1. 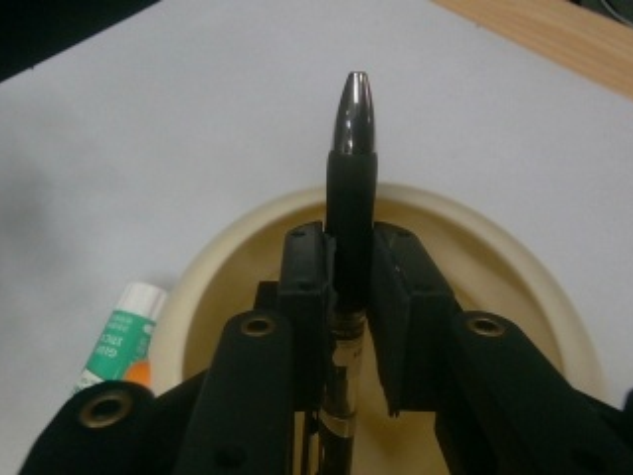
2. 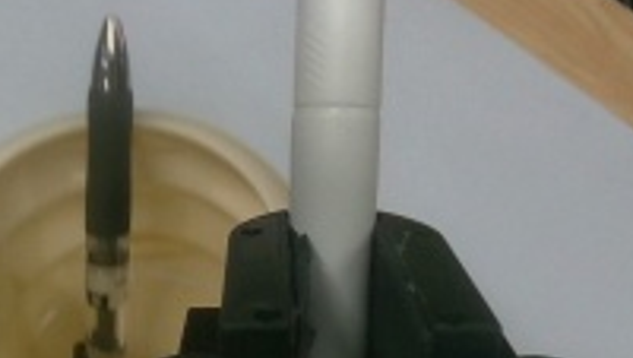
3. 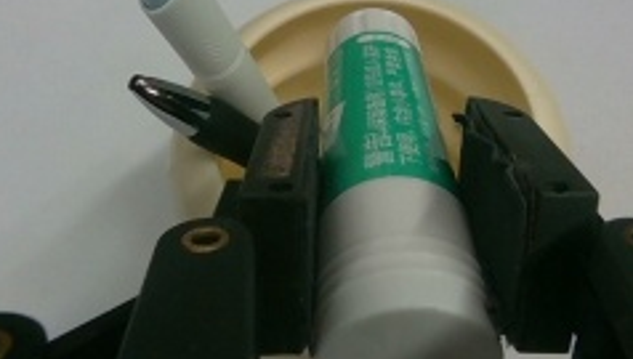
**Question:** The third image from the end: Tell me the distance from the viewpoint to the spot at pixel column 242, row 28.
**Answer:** 312 mm

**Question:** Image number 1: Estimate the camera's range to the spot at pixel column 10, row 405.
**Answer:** 182 mm

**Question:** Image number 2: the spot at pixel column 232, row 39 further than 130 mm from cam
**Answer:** yes

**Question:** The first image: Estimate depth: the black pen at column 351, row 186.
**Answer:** 80 mm

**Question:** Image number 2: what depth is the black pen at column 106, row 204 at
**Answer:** 169 mm

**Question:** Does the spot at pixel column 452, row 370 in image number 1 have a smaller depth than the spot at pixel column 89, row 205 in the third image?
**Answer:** yes

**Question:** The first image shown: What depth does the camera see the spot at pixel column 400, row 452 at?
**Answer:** 162 mm

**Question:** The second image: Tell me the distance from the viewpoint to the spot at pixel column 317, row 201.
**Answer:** 91 mm

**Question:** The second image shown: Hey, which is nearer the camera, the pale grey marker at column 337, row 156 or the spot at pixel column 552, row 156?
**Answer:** the pale grey marker at column 337, row 156

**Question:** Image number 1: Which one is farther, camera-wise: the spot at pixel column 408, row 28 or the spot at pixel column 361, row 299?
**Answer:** the spot at pixel column 408, row 28

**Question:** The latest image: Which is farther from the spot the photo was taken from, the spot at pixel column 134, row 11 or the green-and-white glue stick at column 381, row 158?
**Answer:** the spot at pixel column 134, row 11

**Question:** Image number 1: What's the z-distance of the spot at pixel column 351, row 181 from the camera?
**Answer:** 80 mm

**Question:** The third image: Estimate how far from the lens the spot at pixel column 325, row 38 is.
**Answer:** 162 mm

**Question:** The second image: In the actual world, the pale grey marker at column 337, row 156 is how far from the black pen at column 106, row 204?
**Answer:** 98 mm

